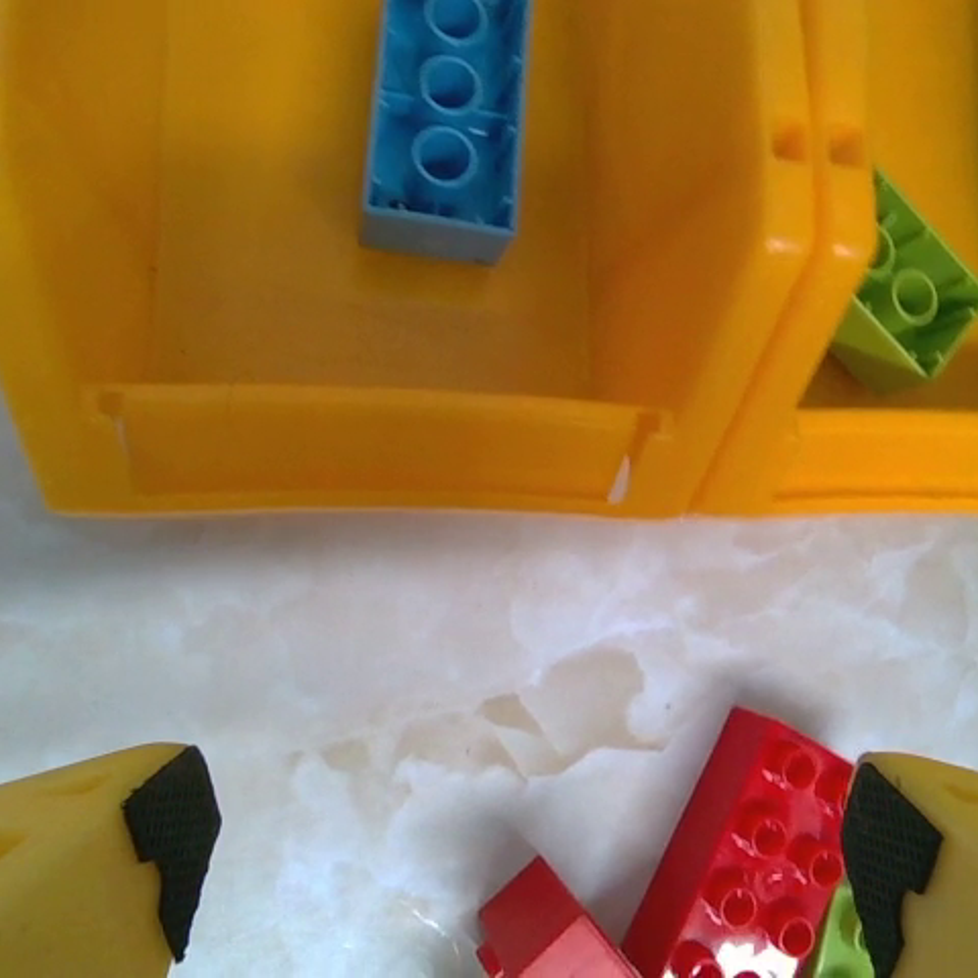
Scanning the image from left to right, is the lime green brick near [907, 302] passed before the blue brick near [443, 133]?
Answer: no
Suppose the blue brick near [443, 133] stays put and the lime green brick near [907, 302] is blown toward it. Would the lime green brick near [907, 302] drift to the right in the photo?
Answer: no
